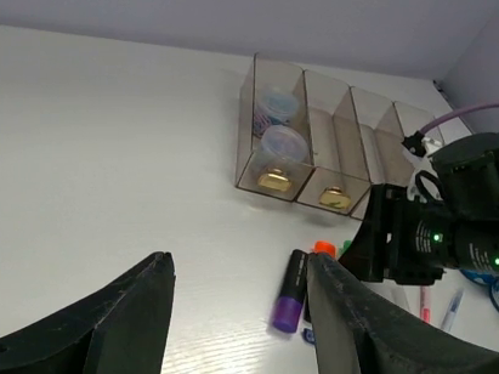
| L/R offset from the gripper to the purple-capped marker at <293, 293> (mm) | 44 right |
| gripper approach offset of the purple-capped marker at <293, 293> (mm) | 159 |
